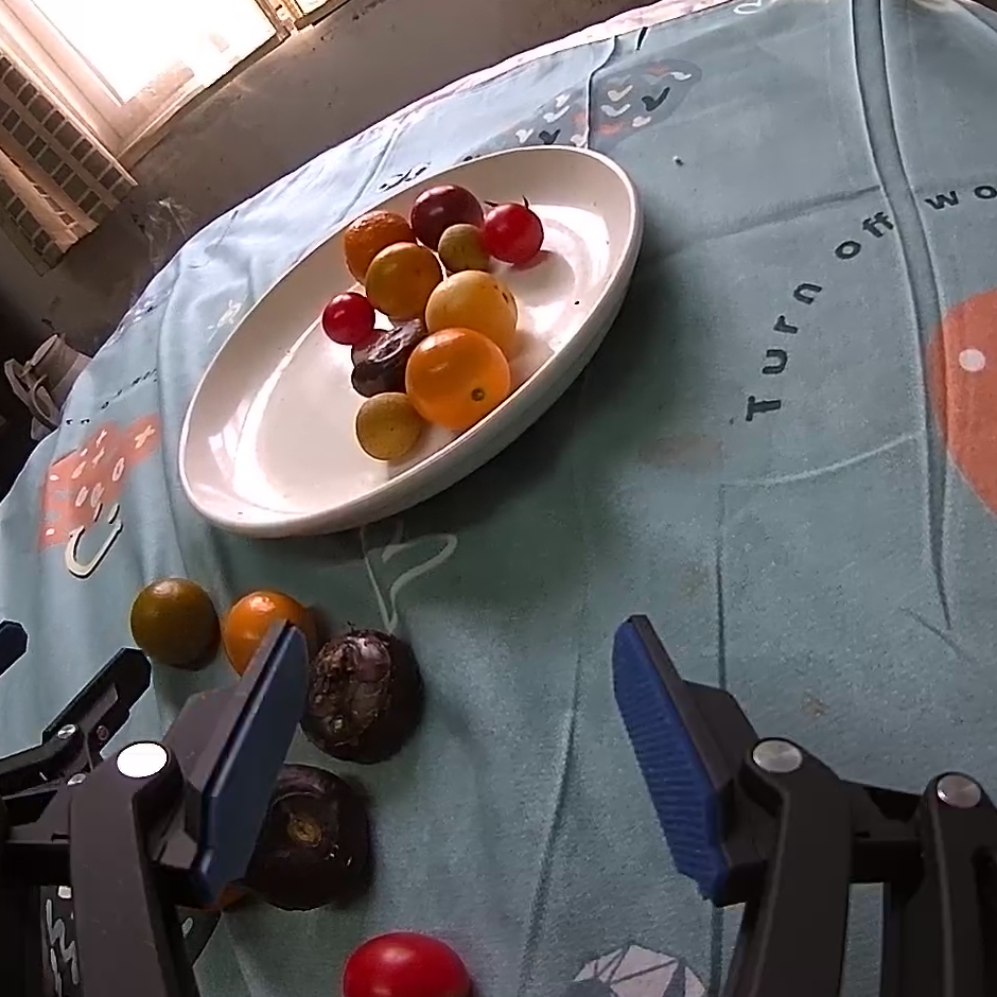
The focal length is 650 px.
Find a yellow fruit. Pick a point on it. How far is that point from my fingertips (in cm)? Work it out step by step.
Where the fingertips would meet: at (470, 645), depth ≈ 12.9 cm
Yellow fruit: at (405, 274), depth ≈ 30.8 cm
Ahead = object depth − fingertip depth = 30.8 − 12.9 = 17.9 cm
Right of the fingertips ≈ -3.0 cm
Down from the fingertips ≈ -13.0 cm
Distance = √(ahead² + right² + down²) = √(17.9² + (-3.0)² + (-13.0)²) = 22.3 cm
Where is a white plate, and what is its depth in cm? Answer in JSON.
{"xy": [269, 456], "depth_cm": 31.8}
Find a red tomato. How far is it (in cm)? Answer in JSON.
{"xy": [405, 982], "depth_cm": 11.6}
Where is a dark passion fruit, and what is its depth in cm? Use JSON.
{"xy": [364, 685], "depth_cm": 18.6}
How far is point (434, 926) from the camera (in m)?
0.142
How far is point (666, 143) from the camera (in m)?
0.290
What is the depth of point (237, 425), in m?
0.343
